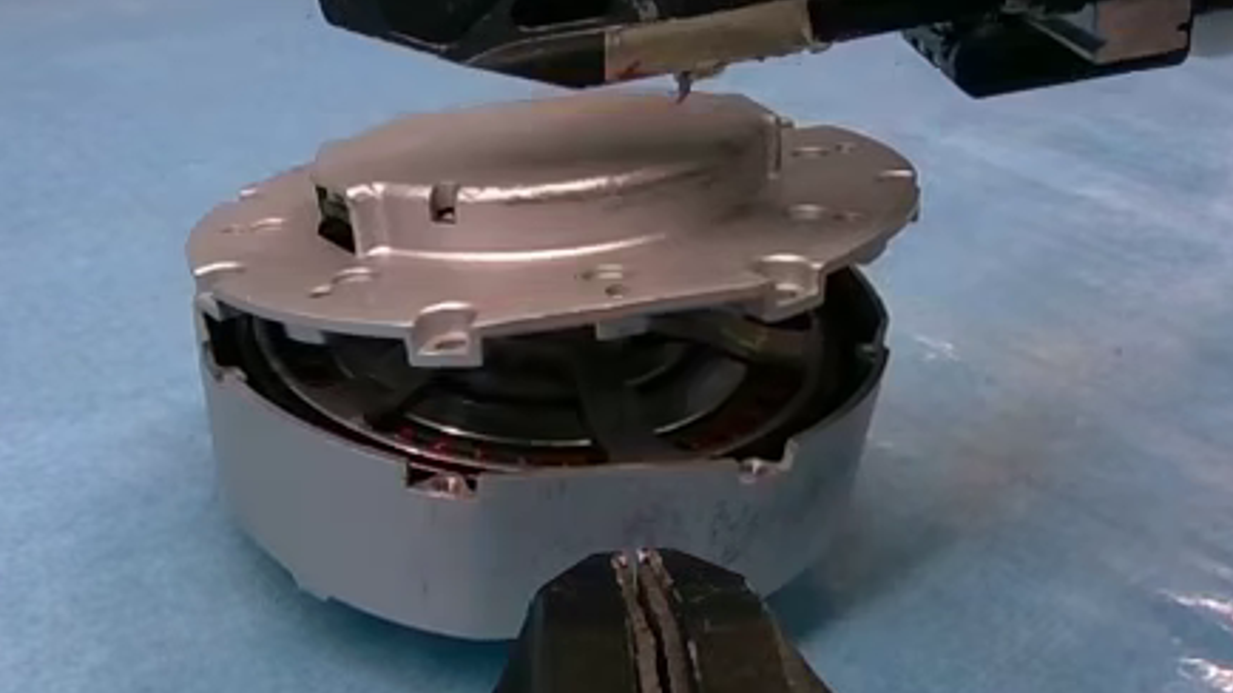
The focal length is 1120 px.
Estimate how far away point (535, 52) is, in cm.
11.8
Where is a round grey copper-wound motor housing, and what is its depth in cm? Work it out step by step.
Location: (629, 359)
Endpoints: (211, 409), (884, 320)
Apparent span = √((884 − 211)² + (409 − 320)²) = 679 px
True span ≈ 8.1 cm
Distance from the camera = focal length × true span ÷ apparent span = 1120 × 8.1 ÷ 679 = 13.4 cm
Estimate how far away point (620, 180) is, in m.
0.12
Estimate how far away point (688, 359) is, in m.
0.13
